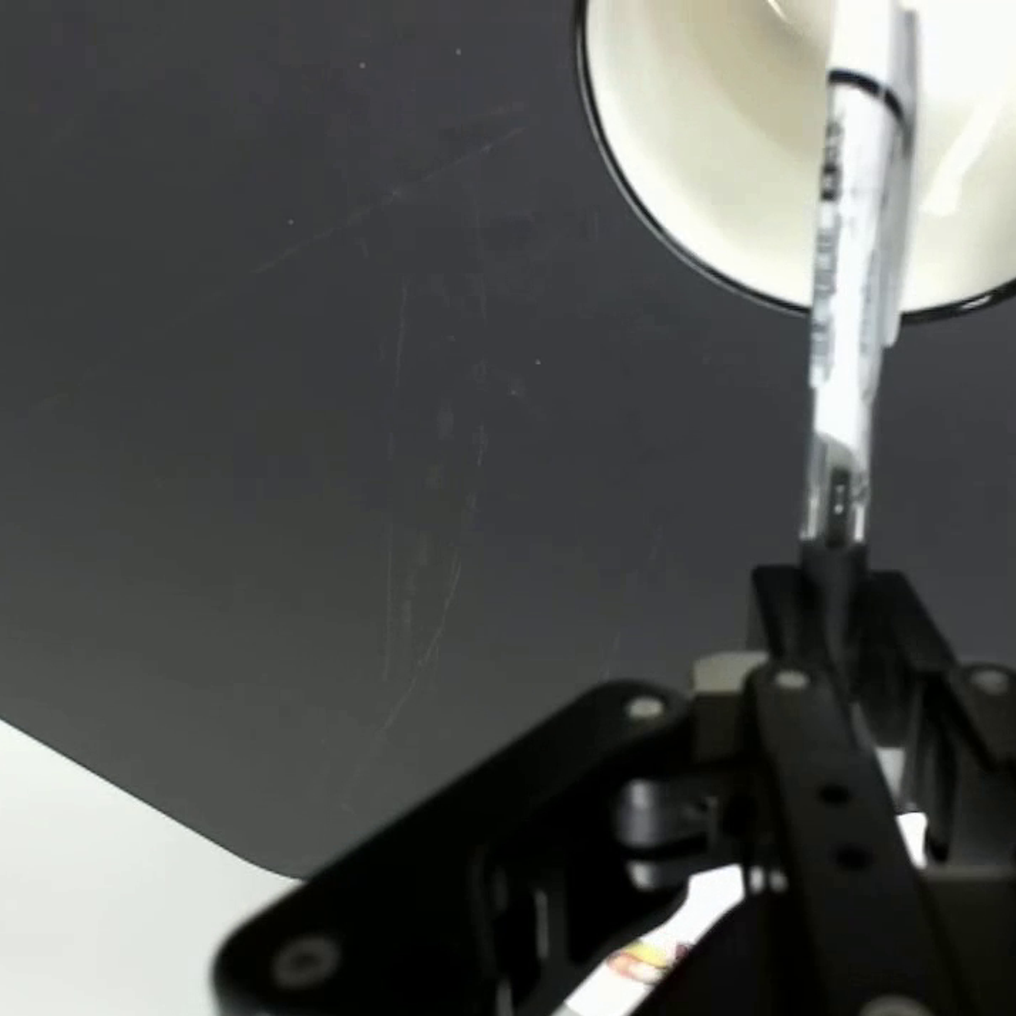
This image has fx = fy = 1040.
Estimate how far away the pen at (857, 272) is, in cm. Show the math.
True size ≈ 1.3 cm
Edge pixels: (813, 269), (904, 276)
Apparent size = √((904 - 813)² + (276 - 269)²) = 91 px
Depth = focal length · true size / apparent size = 1040 · 1.3 / 91 = 14.9 cm
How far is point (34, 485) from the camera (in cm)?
48.7
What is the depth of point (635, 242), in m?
0.307
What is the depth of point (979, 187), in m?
0.179
